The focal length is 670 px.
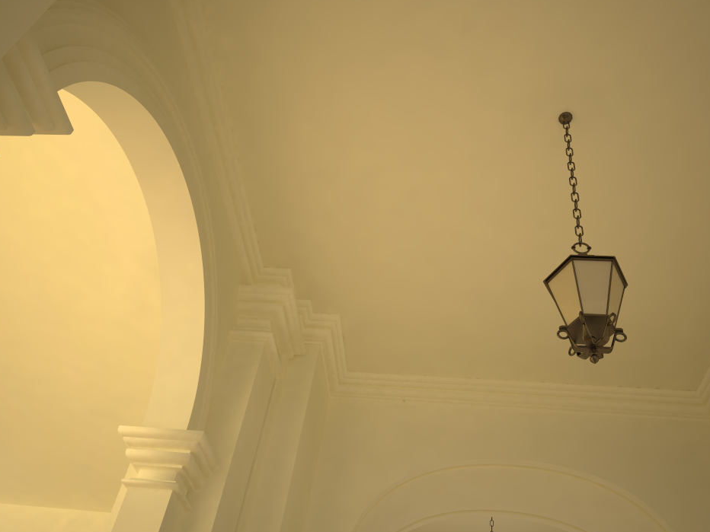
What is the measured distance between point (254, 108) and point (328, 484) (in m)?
3.92

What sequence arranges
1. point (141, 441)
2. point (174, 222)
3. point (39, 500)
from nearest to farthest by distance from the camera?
1. point (141, 441)
2. point (174, 222)
3. point (39, 500)

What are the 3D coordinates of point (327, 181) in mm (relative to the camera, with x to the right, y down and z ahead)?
(-242, -745, 6244)

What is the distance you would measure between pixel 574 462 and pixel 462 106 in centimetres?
404

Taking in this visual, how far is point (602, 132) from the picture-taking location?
5577 mm

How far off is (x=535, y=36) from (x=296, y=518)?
4709mm

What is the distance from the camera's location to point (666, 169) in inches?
225

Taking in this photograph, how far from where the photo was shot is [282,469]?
20.2 feet

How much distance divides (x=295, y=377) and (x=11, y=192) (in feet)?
11.1

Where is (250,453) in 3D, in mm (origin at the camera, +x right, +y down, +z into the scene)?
(-962, 1700, 5929)

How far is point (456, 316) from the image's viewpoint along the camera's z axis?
717 centimetres

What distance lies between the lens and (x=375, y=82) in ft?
18.3

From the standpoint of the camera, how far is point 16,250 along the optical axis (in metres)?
7.53

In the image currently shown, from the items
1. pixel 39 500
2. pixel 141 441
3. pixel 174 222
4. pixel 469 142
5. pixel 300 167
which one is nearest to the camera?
pixel 141 441

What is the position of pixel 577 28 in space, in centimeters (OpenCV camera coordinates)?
(159, -167, 509)

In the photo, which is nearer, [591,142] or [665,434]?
[591,142]

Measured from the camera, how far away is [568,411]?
299 inches

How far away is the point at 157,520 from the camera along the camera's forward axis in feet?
15.3

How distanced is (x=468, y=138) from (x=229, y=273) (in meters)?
2.49

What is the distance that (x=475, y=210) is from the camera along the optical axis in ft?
20.5

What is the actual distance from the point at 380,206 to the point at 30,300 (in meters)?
4.55

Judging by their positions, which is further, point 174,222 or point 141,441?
point 174,222

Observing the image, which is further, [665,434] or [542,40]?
[665,434]
